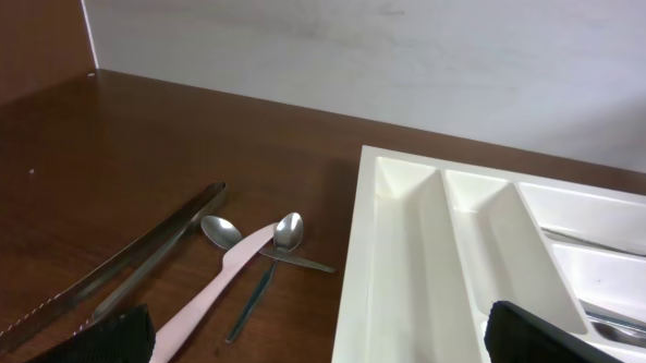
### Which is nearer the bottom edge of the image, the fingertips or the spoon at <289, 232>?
The fingertips are closer to the bottom edge than the spoon at <289, 232>.

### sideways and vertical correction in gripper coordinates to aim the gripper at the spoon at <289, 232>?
To center the spoon at <289, 232> on the tool axis, the gripper moves 0.031 m to the left and 0.103 m down.

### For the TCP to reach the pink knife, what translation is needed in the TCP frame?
It needs 0.106 m to the left, 0.125 m down and 0.111 m forward.

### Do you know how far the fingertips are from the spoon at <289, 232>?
roughly 0.237 m

